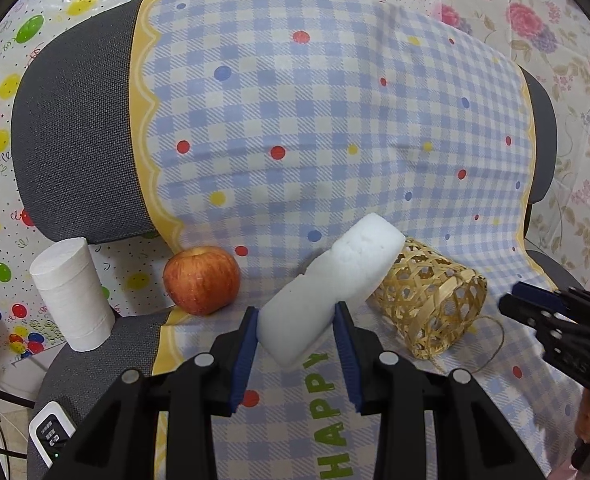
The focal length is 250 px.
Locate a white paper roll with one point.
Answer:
(73,295)

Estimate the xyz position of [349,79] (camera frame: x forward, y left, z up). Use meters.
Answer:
(0.192, -0.050, 0.149)

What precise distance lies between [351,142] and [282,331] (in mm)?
183

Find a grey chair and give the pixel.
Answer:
(77,133)

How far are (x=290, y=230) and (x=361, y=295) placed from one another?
149 mm

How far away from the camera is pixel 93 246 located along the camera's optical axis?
0.318 metres

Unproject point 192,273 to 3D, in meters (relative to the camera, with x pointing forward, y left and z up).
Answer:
(0.220, 0.097, -0.031)

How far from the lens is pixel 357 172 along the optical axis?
237 mm

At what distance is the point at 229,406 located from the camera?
59 mm

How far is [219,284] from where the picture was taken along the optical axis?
22.9cm

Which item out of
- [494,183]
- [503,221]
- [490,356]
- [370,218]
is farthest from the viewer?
[503,221]

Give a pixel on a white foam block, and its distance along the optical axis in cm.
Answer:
(337, 279), 12.3 cm

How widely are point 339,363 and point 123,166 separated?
0.259 meters

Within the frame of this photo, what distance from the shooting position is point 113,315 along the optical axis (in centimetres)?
22.3

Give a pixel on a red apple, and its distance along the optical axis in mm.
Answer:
(202, 281), 221 mm

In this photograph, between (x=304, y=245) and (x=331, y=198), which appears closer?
(x=331, y=198)

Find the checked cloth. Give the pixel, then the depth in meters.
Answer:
(296, 141), 0.208 meters

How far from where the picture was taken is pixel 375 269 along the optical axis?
0.127 metres

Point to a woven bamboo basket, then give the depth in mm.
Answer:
[430, 299], 156 mm

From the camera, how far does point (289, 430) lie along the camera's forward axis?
14.3 centimetres

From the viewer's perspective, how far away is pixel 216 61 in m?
0.168

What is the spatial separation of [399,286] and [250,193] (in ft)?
0.505

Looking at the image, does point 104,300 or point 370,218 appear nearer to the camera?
point 370,218
